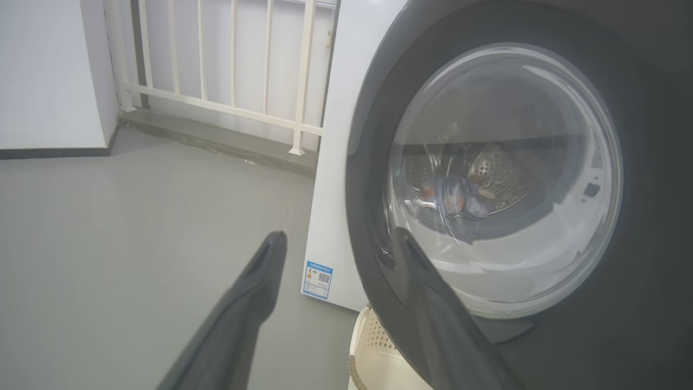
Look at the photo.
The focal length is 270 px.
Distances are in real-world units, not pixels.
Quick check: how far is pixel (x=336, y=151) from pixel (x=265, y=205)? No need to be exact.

Approximately 68 cm.

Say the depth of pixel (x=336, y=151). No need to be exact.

The camera is 51 cm from pixel (x=336, y=151).

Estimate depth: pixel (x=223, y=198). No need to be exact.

Maybe 108 cm.

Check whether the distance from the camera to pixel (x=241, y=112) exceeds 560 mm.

Yep

